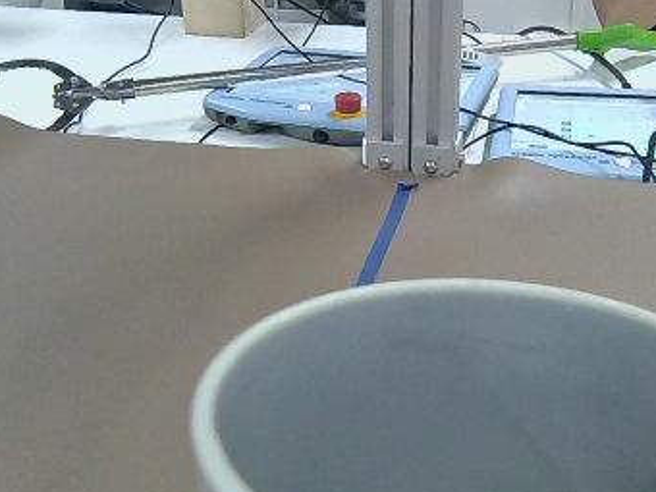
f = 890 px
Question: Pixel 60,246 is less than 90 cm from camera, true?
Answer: yes

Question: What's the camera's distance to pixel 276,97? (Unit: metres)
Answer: 0.983

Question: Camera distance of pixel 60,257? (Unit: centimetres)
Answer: 55.5

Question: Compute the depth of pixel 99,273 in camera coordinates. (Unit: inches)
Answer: 21.1

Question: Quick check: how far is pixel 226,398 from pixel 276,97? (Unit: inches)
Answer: 34.1

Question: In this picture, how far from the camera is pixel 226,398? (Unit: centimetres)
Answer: 13.9

